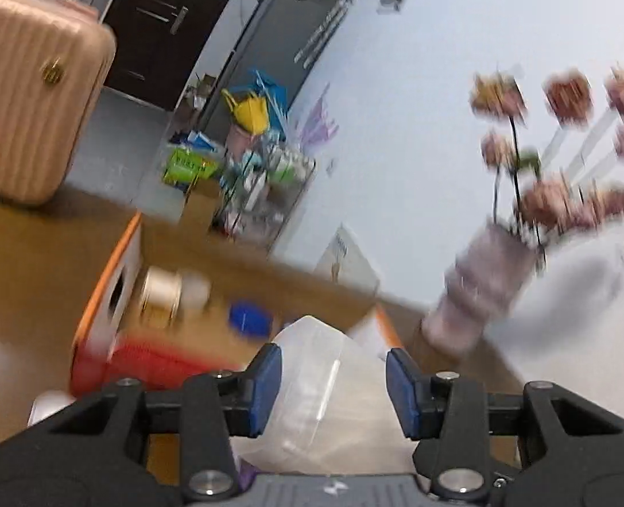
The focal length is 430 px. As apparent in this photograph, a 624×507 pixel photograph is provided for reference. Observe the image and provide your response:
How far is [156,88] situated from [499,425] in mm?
4914

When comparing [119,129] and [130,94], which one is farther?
[130,94]

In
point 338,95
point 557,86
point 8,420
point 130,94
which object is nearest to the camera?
point 8,420

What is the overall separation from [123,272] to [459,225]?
96.2 cm

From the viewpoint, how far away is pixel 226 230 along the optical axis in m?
2.311

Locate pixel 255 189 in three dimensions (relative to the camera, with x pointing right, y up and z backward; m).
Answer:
(-0.293, 0.332, -2.202)

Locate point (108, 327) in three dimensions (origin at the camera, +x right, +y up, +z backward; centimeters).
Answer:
(-18.2, -6.6, -34.8)

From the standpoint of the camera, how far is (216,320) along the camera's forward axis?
49.0 centimetres

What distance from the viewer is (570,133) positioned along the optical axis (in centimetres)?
86.0

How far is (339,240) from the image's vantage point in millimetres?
1697

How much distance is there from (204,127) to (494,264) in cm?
280.3

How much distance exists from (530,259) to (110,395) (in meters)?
0.703

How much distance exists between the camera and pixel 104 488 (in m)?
0.052

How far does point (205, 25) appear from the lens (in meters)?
4.071

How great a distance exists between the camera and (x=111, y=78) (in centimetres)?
408.5

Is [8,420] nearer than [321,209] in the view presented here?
Yes

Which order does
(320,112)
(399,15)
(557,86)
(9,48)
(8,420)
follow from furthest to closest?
(320,112) → (399,15) → (557,86) → (9,48) → (8,420)

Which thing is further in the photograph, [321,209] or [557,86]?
[321,209]

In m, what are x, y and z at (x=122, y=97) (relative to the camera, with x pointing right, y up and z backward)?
(-2.054, 1.655, -4.084)

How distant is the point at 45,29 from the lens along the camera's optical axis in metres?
0.357

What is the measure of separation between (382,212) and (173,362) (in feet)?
4.166

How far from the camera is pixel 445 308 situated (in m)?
0.744

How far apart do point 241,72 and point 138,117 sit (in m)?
1.499
